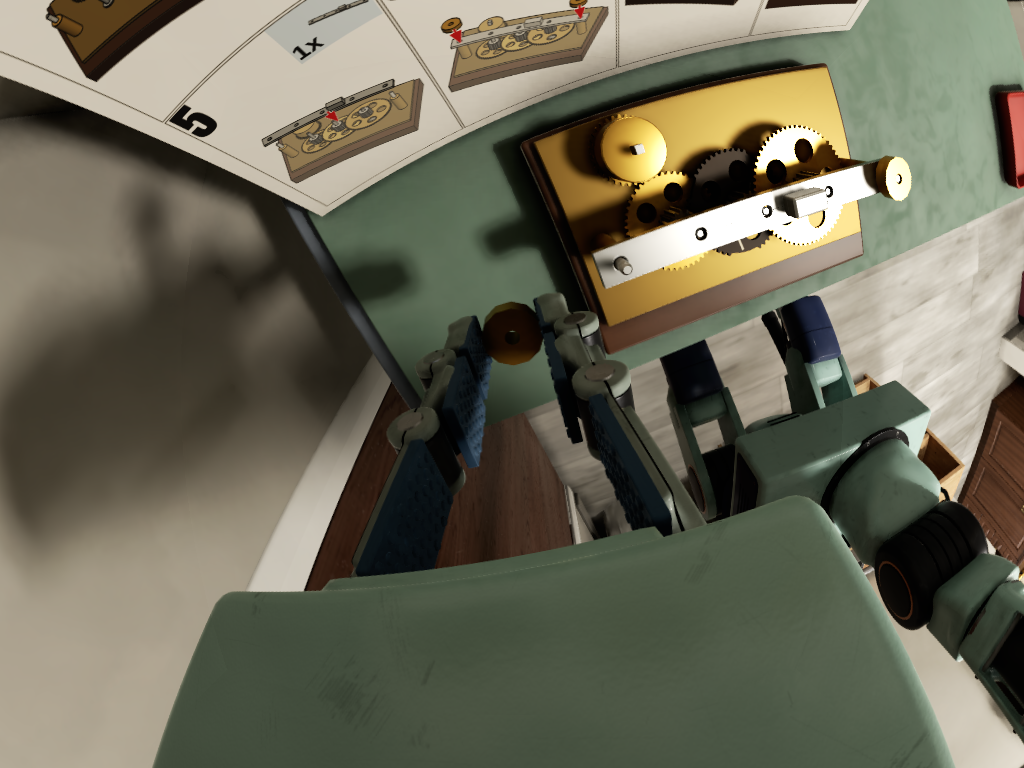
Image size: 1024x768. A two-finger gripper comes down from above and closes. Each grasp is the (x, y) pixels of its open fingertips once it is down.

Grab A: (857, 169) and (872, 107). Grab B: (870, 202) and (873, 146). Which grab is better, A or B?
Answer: B

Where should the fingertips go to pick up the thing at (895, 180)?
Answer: [[864, 207], [865, 137]]

